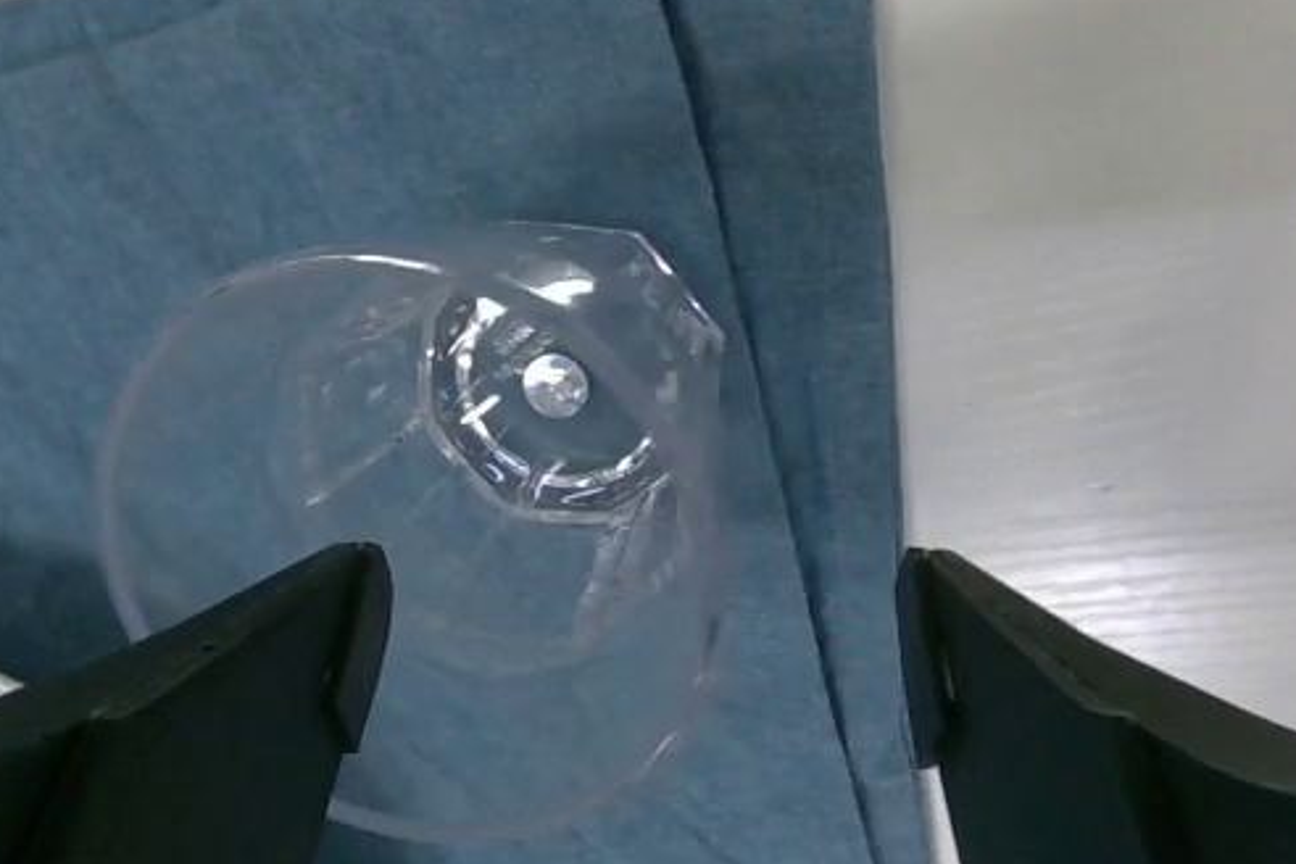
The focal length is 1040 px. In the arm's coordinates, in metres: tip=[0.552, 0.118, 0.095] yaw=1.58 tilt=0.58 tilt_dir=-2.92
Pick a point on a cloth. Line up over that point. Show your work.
Cloth: at (51, 162)
Spot straight below the gripper: (691, 447)
Error right in the picture ≈ -0.127 m
Error up in the picture ≈ 0.053 m
Picture right, in the arm's axes = (cos(yaw), sin(yaw)) = (cos(1.58), sin(1.58)) = (-0.009, 1.000)
Picture up, in the arm's axes = (-sin(yaw), cos(yaw)) = (-1.000, -0.009)
Move = error right × picture right + error up × picture up = -0.127 × (-0.009, 1.000) + 0.053 × (-1.000, -0.009) = (-0.052, -0.127) m
Goal = tip + move = (0.552, 0.118) + (-0.052, -0.127) = (0.500, -0.009) m
Distance to move = √((-0.052)² + (-0.127)²) = 0.137 m
Already lined up (within 0.02 m)? 0.137 ≥ 0.02, so no
